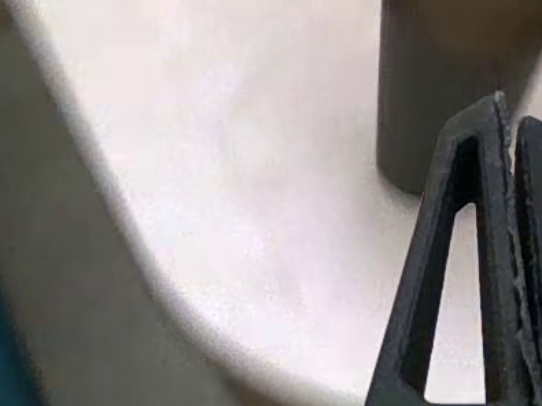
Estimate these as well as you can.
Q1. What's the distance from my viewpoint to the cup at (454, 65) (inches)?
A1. 14.7 inches

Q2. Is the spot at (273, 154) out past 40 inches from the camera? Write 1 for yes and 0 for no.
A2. 0

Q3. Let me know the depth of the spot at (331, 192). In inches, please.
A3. 18.6 inches

